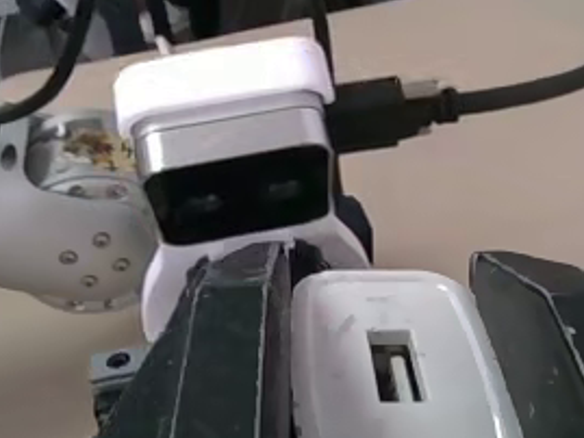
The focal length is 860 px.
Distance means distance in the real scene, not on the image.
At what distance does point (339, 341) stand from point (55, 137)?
0.644 ft

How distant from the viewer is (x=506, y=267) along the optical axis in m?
0.092

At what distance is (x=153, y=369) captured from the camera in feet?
0.235

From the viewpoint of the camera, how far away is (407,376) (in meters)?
0.088

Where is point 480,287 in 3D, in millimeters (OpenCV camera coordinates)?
(22, 8, 100)

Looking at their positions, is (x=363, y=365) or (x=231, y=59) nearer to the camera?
(x=363, y=365)

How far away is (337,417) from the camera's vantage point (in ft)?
0.272

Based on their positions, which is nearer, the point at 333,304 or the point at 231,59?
the point at 333,304

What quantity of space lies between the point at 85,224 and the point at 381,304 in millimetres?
180

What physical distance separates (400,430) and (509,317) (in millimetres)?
17

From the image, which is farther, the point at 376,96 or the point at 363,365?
the point at 376,96

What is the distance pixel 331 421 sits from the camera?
0.082m

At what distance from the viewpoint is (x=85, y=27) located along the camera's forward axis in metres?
0.220

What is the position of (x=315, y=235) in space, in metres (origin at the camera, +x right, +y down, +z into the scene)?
(0.006, 0.004, 0.218)

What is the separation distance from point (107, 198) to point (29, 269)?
0.115ft

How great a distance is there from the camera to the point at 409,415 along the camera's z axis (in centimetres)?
8.3

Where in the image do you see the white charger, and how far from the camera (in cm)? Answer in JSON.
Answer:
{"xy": [404, 432], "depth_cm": 8.2}

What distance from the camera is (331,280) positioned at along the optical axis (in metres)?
0.104
